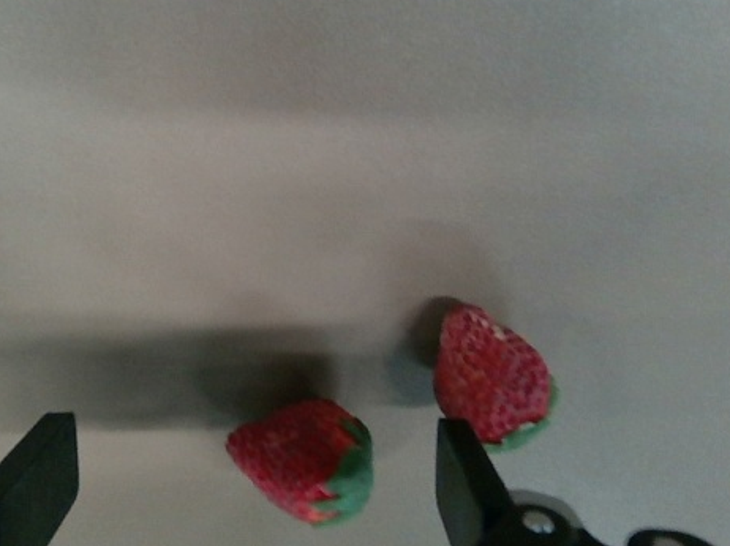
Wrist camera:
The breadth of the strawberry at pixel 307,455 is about 3.2 cm.
